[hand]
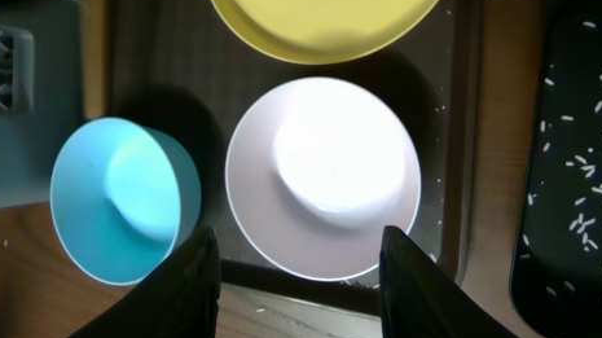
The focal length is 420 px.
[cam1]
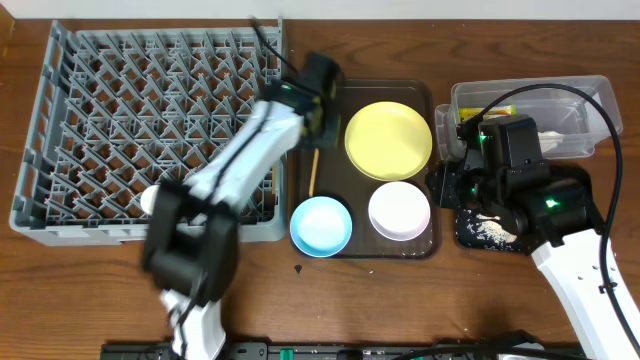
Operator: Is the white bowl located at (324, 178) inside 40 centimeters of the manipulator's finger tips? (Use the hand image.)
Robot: Yep
